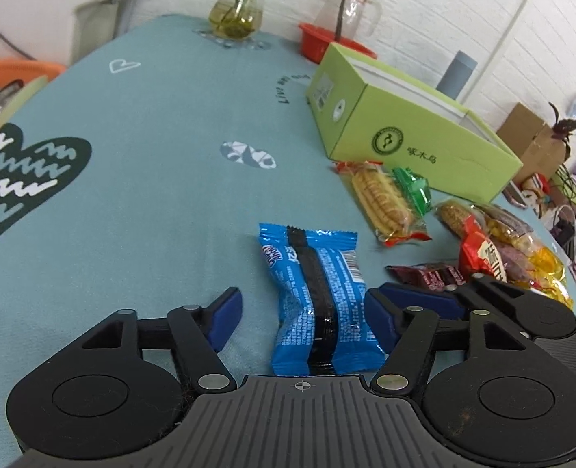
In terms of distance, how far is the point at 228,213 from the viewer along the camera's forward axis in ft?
0.700

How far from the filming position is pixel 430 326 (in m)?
0.086

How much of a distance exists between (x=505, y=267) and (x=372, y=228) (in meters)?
0.149

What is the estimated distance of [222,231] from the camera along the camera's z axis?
202mm

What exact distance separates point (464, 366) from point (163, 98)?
33.5 cm

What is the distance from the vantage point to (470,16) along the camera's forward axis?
55.9cm

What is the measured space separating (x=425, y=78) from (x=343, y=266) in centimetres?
80.5

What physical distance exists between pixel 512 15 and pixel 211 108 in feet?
3.042

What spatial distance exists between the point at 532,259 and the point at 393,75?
13.09 inches

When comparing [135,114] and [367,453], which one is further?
[135,114]

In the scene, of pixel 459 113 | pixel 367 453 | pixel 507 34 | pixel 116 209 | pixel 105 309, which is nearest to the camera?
pixel 367 453

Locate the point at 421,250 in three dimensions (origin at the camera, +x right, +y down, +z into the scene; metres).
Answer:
(0.124, 0.016, 0.263)

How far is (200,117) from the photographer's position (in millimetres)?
281

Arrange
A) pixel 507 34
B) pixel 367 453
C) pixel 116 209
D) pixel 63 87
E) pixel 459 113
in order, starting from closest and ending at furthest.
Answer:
pixel 367 453
pixel 116 209
pixel 63 87
pixel 459 113
pixel 507 34

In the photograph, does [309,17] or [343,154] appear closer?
[343,154]

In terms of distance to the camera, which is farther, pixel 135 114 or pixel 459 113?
pixel 459 113

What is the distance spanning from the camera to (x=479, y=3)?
1.720 feet

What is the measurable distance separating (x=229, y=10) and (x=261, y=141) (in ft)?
1.320

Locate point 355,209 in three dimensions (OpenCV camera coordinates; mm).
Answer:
(61, -22, 268)

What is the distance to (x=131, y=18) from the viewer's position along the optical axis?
539mm

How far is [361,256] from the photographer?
23.1 centimetres

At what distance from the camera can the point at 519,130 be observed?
755 mm

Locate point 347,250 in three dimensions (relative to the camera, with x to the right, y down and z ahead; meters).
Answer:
(0.039, 0.011, 0.193)
